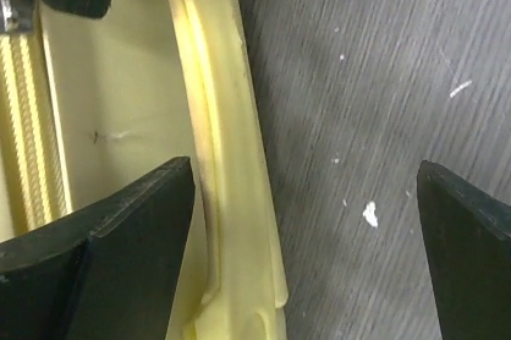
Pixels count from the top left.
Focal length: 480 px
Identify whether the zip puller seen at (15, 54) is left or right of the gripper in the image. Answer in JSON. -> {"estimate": "left"}
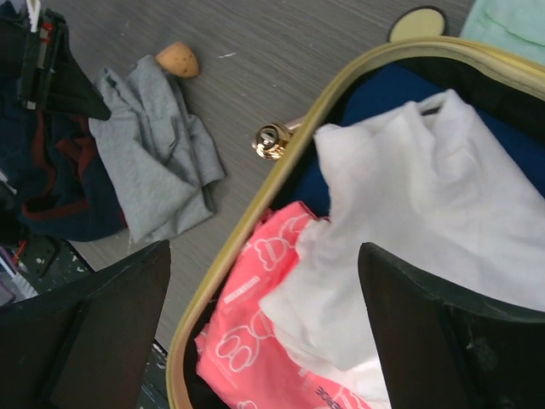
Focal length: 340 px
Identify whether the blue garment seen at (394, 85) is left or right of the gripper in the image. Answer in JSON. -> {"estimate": "right"}
